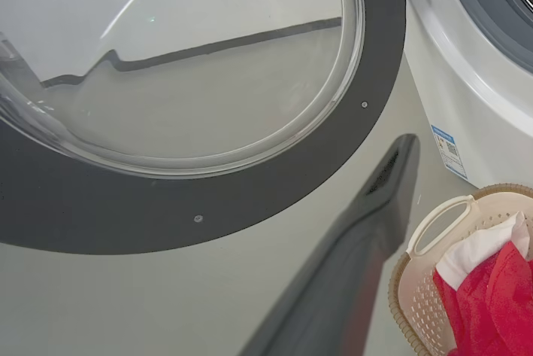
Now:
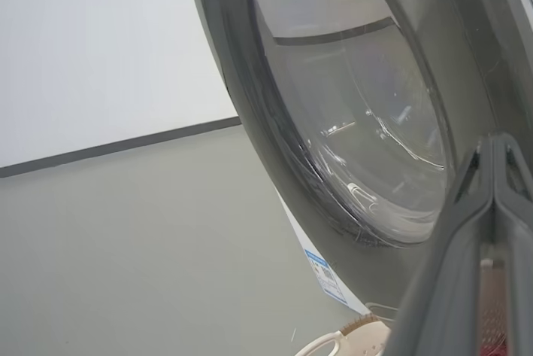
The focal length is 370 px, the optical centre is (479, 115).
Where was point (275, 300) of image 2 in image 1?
hidden
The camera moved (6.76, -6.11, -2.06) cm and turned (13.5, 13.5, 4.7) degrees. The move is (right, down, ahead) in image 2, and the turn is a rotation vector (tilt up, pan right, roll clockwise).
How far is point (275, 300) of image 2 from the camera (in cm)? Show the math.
In image 1: hidden, so can't triangulate
Depth ≈ 76.7 cm
